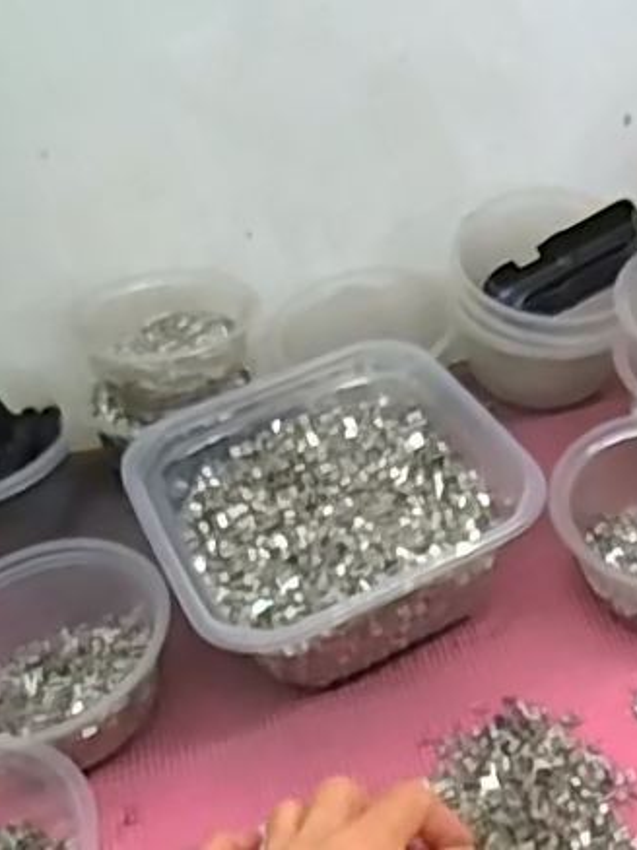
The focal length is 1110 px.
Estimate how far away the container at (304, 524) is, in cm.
57.7
